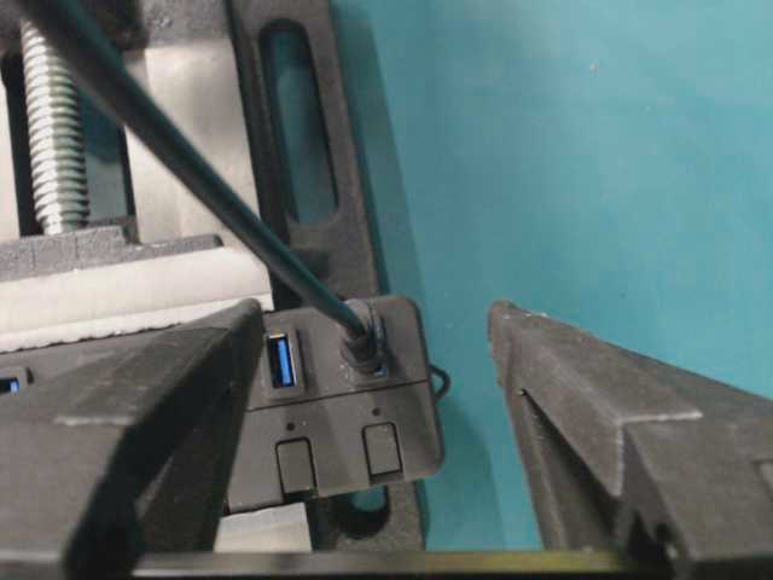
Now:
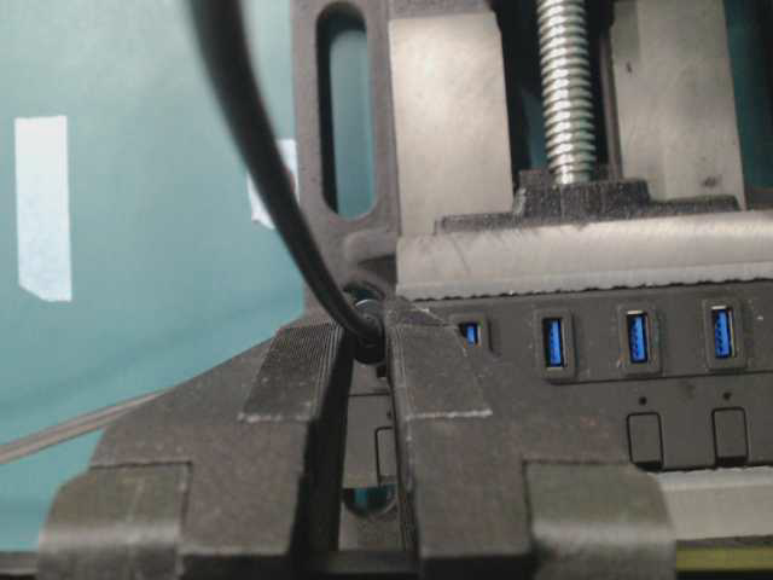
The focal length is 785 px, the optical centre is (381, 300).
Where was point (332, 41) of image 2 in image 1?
out of view
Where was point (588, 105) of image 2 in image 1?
[76, 155]
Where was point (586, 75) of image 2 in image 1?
[74, 125]
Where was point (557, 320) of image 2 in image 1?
[14, 380]
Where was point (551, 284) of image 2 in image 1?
[10, 343]
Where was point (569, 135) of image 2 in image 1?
[55, 185]
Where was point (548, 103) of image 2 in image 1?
[34, 153]
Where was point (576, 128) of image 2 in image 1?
[63, 178]
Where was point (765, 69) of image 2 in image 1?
[318, 113]
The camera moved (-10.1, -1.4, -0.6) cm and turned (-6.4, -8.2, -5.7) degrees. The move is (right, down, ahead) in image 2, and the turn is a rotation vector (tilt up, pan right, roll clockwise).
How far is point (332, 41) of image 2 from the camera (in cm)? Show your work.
Match in image 1: out of view, so can't triangulate
Estimated depth: about 26.1 cm
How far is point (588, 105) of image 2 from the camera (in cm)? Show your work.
Match in image 1: (76, 155)
Lens distortion: small
With the camera's turn undone = (76, 155) rotated by (6.4, 8.2, 5.7) degrees = (212, 46)
Parallax in x = 212 - 588 = -376 px
Pixels from centre = 212 - 381 = -169 px
Depth = (focal length * move right - pixels from centre * move ahead) / parallax = (785 * (-10.1) - (-169) * (-0.6)) / (-376) = (-7928.5 - 101.4) / (-376) = -8029.9 / (-376) = 21.4 cm
